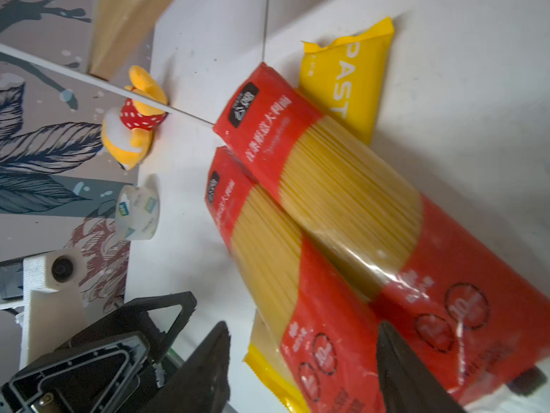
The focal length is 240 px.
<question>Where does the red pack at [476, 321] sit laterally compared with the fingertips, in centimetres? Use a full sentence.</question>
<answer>The off-center distance of the red pack at [476, 321] from the gripper centerline is 8.8 centimetres to the right.</answer>
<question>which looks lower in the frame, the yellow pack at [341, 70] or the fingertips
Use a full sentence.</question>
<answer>In the frame, the fingertips appear lower than the yellow pack at [341, 70].</answer>
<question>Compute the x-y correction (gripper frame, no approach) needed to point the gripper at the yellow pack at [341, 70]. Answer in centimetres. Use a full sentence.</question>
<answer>To center the yellow pack at [341, 70] on the tool axis, the gripper moves 3.4 centimetres to the right and 8.5 centimetres up.</answer>
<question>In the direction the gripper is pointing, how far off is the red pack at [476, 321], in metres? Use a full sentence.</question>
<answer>The along-axis distance from the fingertips to the red pack at [476, 321] works out to 0.018 metres.</answer>
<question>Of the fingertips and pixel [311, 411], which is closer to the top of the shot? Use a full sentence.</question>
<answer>The fingertips are closer to the top edge than pixel [311, 411].</answer>
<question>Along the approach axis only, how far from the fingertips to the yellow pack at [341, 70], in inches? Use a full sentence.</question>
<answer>The approach-axis offset between the TCP and the yellow pack at [341, 70] is 6.3 inches.</answer>
